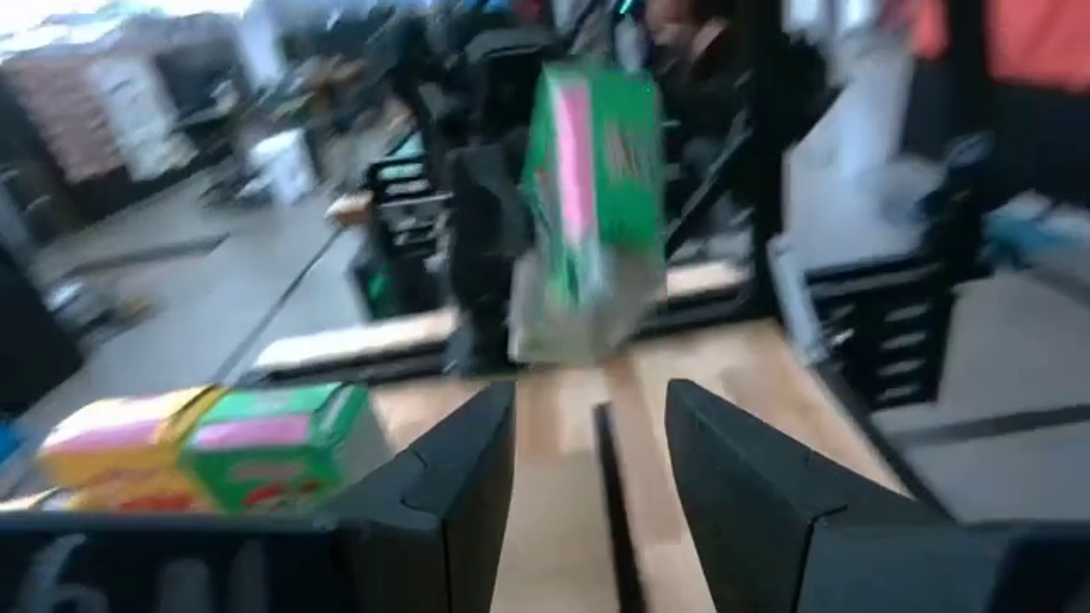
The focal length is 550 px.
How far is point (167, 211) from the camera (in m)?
5.361
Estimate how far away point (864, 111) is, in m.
3.451
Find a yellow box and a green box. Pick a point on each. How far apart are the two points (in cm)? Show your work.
Yellow box: pixel (111, 450), depth ≈ 24.2 cm
Green box: pixel (285, 443), depth ≈ 22.4 cm
Offset in the image plane ≈ 8.7 cm
Depth offset = 24.2 − 22.4 = 1.8 cm
Distance = √(offset in the image plane² + depth offset²) = √(8.7² + 1.8²) = 8.9 cm
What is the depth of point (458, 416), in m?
0.086
